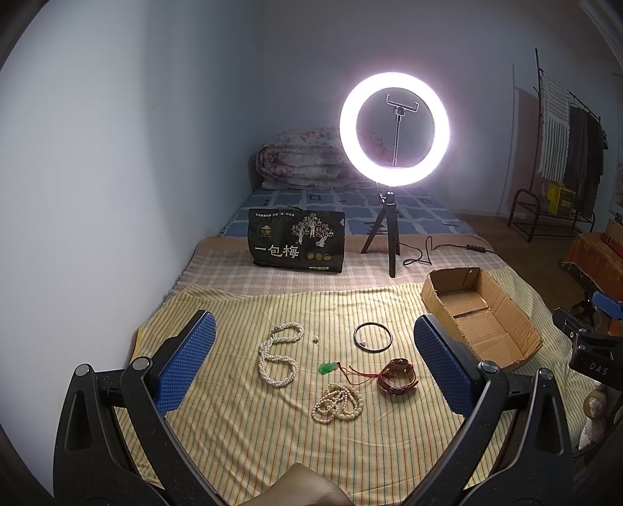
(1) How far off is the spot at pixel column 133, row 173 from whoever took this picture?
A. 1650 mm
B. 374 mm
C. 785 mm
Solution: B
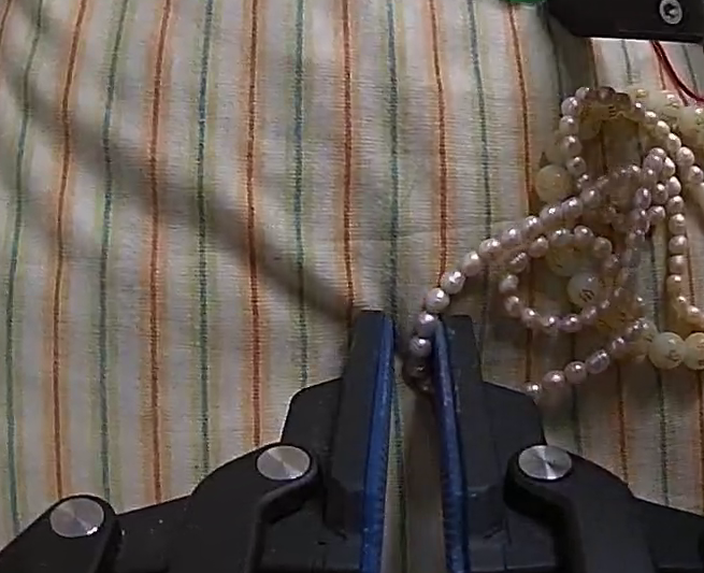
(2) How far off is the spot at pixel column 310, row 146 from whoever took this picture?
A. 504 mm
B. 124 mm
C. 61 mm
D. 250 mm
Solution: B
